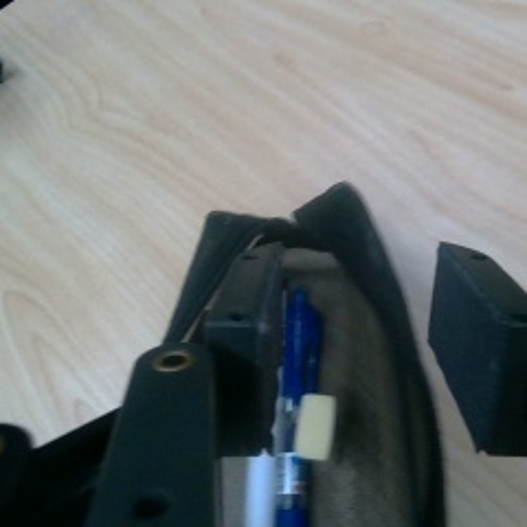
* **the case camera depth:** 8.7 inches
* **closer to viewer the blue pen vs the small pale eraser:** the small pale eraser
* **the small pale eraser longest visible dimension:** 0.9 inches
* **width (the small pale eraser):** 0.6 inches
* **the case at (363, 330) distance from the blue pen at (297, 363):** 1.4 inches
